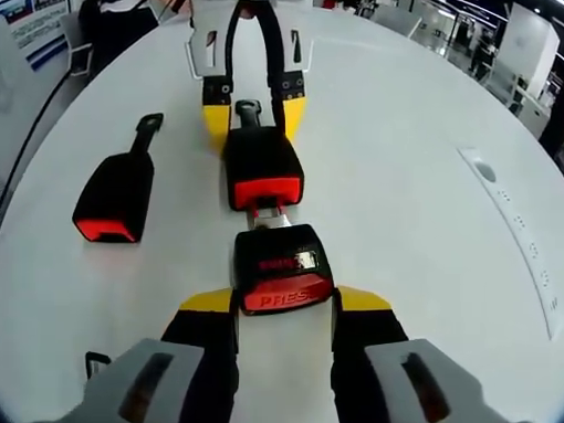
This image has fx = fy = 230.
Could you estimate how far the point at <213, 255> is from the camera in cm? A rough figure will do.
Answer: 14 cm
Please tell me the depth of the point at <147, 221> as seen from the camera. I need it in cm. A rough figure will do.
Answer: 15 cm
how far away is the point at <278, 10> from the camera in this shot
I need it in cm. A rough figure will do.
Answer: 12 cm
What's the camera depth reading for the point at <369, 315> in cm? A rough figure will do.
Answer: 8 cm
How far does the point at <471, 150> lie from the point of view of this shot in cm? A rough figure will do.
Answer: 25 cm
